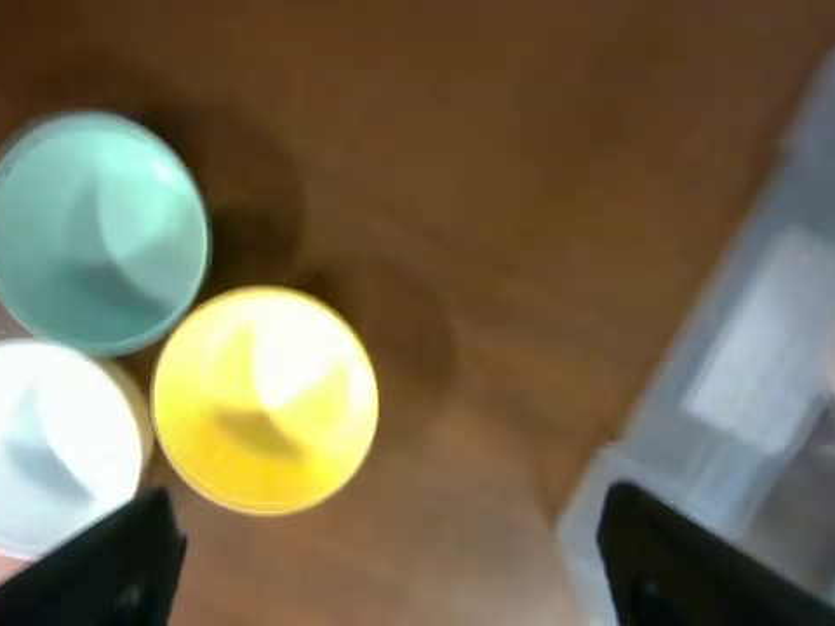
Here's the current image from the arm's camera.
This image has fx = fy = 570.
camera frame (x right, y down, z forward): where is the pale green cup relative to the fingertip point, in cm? (-18.1, -7.7, 24.3)
